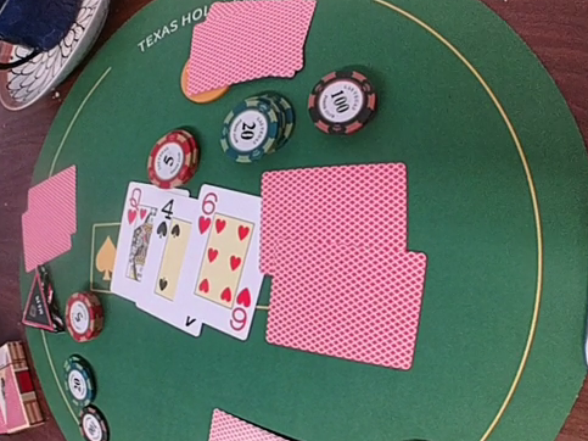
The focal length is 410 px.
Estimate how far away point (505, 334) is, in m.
0.19
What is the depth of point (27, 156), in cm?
37.4
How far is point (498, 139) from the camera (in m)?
0.19
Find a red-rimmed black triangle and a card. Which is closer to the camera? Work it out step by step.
Red-rimmed black triangle: pixel (42, 313), depth ≈ 33.2 cm
Card: pixel (223, 277), depth ≈ 26.0 cm
Depths: 26.0 < 33.2
Closer: card
